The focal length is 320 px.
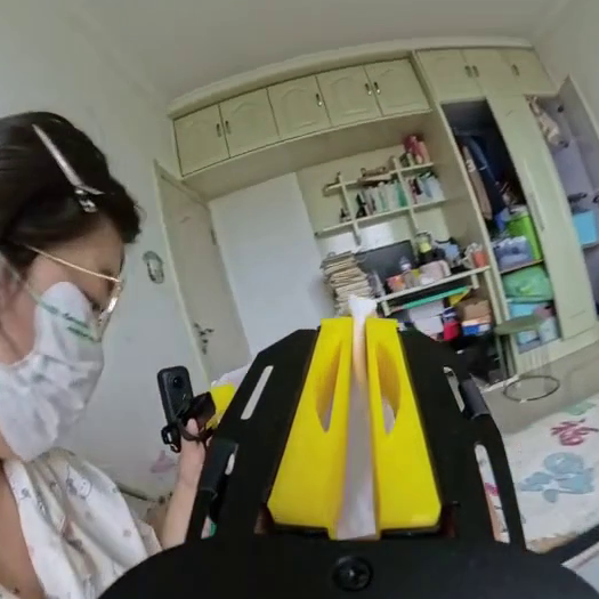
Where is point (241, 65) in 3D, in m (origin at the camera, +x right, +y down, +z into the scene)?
(-0.547, -1.903, 2.295)

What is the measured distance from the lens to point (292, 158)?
107.80 inches

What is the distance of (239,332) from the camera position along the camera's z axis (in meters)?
2.94

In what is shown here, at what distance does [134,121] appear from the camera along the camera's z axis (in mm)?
1941

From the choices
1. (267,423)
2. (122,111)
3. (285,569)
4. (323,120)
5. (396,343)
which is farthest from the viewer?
(323,120)

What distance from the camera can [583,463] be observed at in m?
0.41

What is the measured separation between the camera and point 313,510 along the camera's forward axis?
2.26 inches

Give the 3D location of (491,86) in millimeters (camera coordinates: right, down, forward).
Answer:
(1509, -1861, 2089)

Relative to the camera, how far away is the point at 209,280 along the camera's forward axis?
2698 mm

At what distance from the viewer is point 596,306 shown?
2074 millimetres

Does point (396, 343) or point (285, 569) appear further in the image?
point (396, 343)

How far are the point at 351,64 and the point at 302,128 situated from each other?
0.73 meters

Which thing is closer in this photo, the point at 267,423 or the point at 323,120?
the point at 267,423

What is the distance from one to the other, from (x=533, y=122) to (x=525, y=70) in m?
0.61

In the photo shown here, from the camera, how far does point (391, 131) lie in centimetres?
253.6

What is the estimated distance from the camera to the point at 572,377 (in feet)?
5.22

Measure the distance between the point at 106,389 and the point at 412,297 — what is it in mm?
2045

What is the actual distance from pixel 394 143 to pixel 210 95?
1680 millimetres

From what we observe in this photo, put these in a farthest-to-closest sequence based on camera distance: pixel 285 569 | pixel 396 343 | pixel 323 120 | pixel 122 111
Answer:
pixel 323 120
pixel 122 111
pixel 396 343
pixel 285 569

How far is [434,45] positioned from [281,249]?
7.570ft

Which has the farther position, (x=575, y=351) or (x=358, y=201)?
(x=358, y=201)

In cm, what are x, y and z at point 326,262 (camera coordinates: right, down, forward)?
(20.0, -27.5, 241.0)

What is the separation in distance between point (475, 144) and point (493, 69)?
823 millimetres
